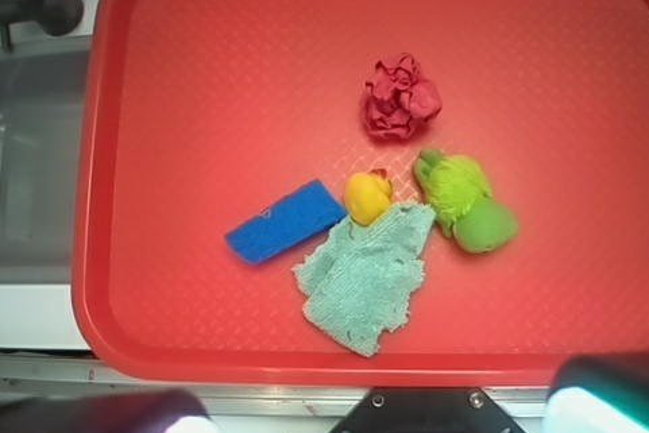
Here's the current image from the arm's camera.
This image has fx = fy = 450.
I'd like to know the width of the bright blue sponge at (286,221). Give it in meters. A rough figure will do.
0.03 meters.

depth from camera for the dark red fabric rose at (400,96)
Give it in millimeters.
261 millimeters.

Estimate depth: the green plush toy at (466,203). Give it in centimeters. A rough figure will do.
25 centimeters.

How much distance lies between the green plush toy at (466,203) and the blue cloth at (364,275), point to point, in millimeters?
71 millimeters.

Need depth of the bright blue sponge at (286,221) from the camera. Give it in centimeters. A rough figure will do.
27 centimeters.

